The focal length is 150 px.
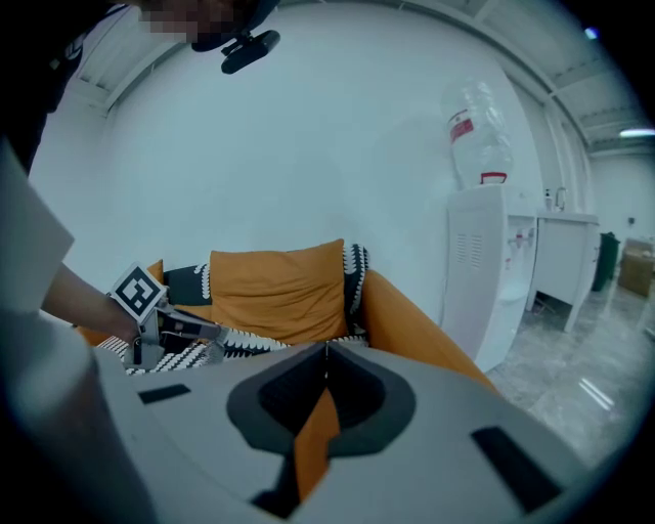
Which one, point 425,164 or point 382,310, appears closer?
point 382,310

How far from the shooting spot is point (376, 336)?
0.36 m

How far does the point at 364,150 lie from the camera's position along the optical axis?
1.818ft

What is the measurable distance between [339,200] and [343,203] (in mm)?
21

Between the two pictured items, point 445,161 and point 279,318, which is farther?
point 445,161

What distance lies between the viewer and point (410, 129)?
52.0cm

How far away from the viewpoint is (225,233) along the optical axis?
0.63 m

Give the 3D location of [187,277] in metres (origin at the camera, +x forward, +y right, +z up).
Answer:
(0.608, -0.707, -0.075)

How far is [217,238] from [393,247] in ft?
2.66

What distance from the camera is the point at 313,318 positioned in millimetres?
433

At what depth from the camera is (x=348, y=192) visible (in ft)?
1.95

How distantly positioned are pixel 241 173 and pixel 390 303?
0.77 metres

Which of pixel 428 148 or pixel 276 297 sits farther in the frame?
pixel 428 148

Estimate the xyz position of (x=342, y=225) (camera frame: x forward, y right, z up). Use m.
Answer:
(0.624, 0.050, 0.153)

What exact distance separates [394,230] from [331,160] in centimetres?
39.7

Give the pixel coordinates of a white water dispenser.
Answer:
(490, 267)

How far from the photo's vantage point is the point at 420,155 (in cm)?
54.5

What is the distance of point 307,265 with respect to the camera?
46.7 centimetres
